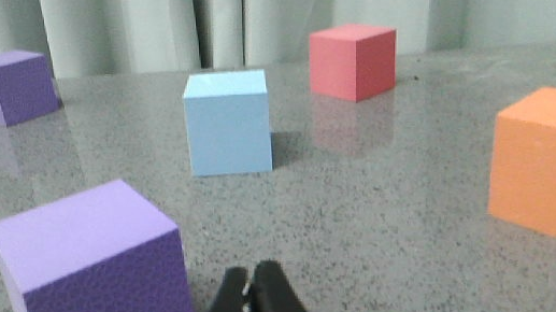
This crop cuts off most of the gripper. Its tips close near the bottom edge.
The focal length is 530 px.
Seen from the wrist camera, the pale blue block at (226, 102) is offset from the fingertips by 2.0 centimeters to the left.
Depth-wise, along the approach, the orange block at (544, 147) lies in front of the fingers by 16.0 centimeters.
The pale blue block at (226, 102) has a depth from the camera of 37.1 centimeters.
